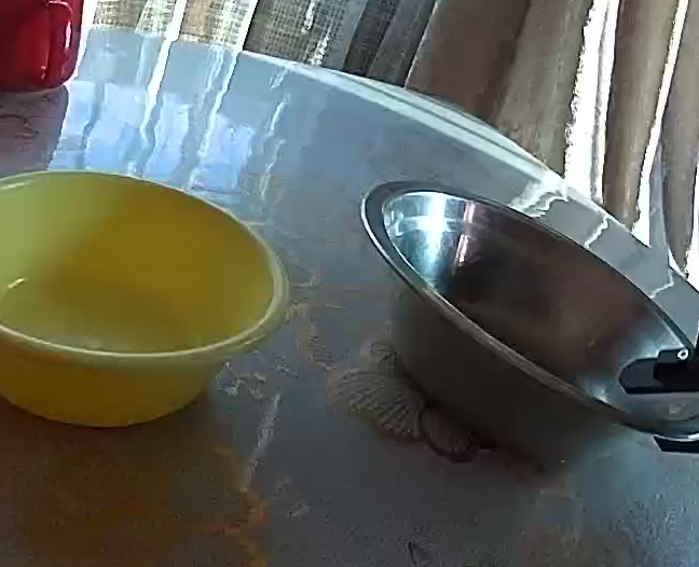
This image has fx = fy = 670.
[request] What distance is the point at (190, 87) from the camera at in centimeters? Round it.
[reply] 54
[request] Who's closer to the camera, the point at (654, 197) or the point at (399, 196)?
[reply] point at (399, 196)
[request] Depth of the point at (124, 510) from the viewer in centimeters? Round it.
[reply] 17
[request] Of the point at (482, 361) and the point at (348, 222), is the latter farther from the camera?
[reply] yes
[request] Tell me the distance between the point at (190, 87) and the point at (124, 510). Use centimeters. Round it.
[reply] 45
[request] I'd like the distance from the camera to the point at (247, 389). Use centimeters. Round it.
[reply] 23
